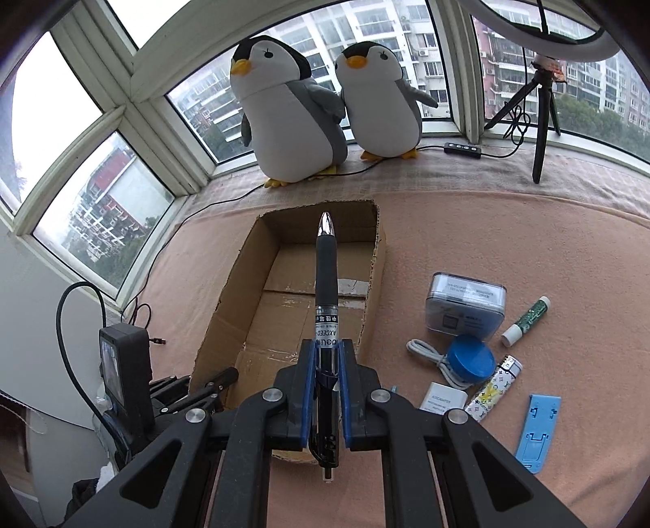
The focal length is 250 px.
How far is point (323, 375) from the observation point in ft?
0.359

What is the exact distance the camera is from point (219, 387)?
9.26 inches

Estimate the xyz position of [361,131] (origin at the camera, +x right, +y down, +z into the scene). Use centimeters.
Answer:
(6.0, -25.2, 36.5)

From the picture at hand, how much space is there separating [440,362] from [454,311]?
0.173ft

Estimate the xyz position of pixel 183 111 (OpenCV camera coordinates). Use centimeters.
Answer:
(-38.9, -46.2, 48.2)

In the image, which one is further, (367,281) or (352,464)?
(367,281)

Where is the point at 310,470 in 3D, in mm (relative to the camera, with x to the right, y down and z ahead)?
(-15, 190, 199)

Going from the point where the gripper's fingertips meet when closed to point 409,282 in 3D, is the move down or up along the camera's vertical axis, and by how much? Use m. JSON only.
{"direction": "up", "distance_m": 0.035}

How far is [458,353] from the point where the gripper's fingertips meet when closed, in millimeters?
126

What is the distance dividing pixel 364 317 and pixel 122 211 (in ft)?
2.231

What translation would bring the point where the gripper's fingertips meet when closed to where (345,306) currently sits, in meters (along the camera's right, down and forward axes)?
(0.020, -0.009, 0.149)

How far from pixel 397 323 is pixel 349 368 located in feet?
0.573

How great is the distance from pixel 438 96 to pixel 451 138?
0.091m

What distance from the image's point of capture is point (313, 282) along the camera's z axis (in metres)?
0.312

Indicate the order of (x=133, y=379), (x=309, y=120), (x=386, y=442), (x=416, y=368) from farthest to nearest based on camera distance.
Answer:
(x=309, y=120), (x=416, y=368), (x=133, y=379), (x=386, y=442)

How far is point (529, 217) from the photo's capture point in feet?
0.820

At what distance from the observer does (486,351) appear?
0.189 metres

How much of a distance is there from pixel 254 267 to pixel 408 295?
198 millimetres

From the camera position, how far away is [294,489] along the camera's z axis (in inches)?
7.56

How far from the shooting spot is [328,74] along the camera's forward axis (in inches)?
13.73

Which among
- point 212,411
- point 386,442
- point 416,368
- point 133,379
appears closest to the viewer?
point 386,442

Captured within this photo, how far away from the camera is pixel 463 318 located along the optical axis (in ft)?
0.627

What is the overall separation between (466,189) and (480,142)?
16.0cm

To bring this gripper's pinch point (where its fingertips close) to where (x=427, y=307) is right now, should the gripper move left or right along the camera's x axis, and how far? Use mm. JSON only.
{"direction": "right", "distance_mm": 85}

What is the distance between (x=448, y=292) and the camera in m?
0.182

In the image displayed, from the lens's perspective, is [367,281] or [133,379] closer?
[133,379]

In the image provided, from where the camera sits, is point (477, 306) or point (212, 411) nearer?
point (477, 306)
